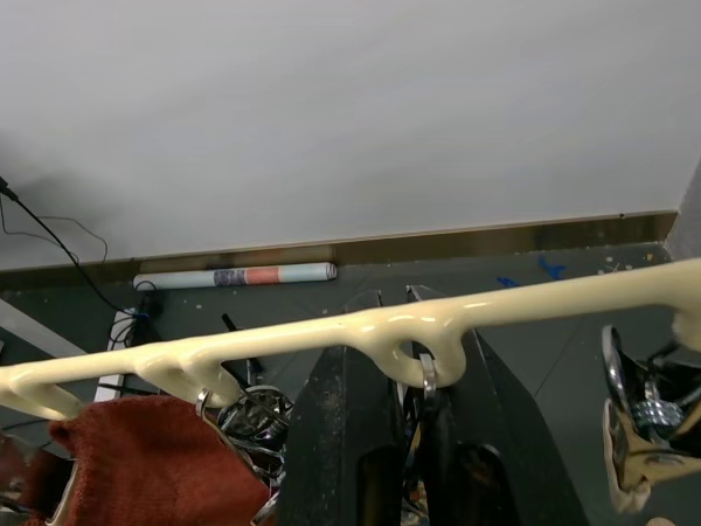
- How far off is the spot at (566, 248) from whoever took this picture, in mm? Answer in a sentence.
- Along the camera's viewing axis, the spot at (566, 248) is 1004 mm out.
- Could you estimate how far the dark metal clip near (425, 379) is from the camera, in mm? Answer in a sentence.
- The distance from the camera to the dark metal clip near (425, 379) is 67 mm.
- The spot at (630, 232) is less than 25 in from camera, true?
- No
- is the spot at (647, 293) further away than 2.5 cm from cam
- Yes
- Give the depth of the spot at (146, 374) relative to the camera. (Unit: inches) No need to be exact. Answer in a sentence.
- The z-distance from the camera to the spot at (146, 374) is 3 in.
